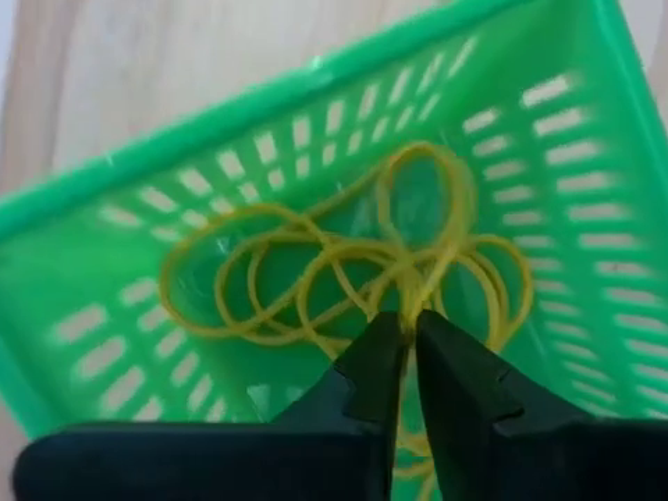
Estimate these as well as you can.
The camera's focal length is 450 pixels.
For alignment with the green basket at [501, 78], is a rightward move of the end effector required?
Answer:
yes
What's the gripper-frame vertical offset between the gripper's line and the green basket at [501, 78]?
Answer:
58 mm up
How far away does the green basket at [501, 78] sit from the point where this was shot?
Answer:
100 mm
